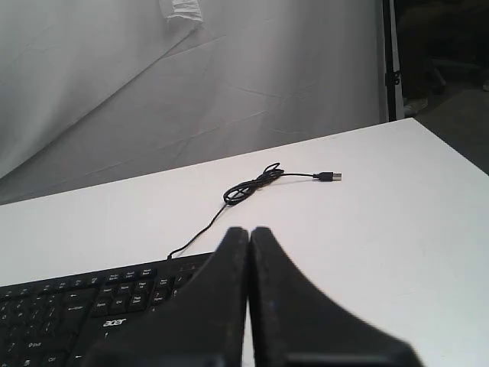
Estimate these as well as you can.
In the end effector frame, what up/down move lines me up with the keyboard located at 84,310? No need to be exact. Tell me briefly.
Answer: That's 19 centimeters down, gripper frame.
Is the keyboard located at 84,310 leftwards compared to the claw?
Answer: Yes
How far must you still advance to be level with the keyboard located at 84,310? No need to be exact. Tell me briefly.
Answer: Roughly 21 centimeters.
